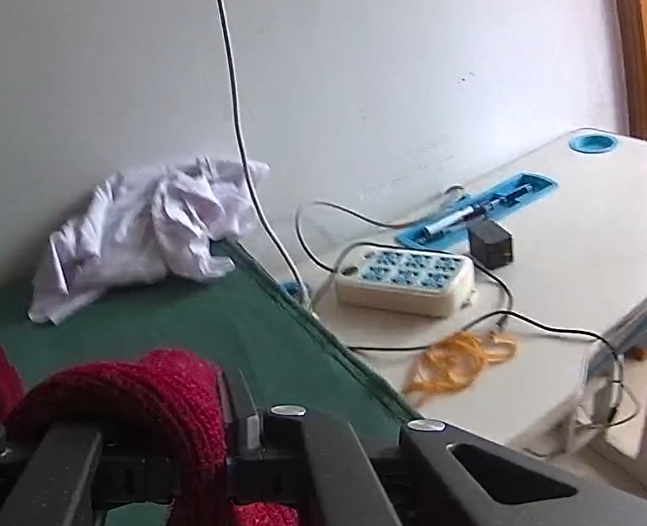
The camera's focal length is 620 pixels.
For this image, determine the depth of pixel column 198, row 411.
0.096 m.
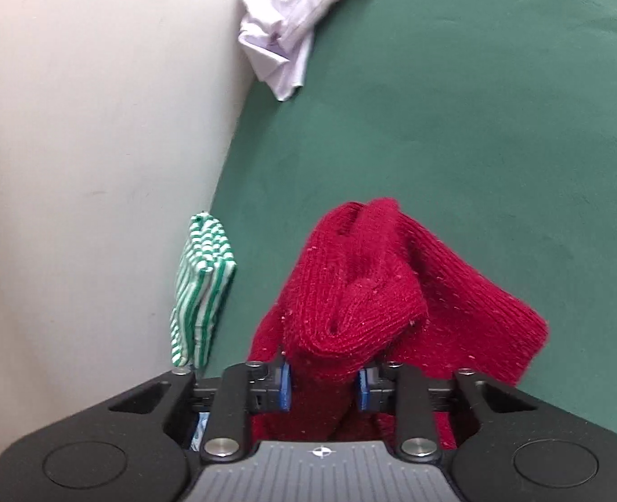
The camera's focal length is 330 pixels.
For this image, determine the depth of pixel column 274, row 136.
0.412 m.
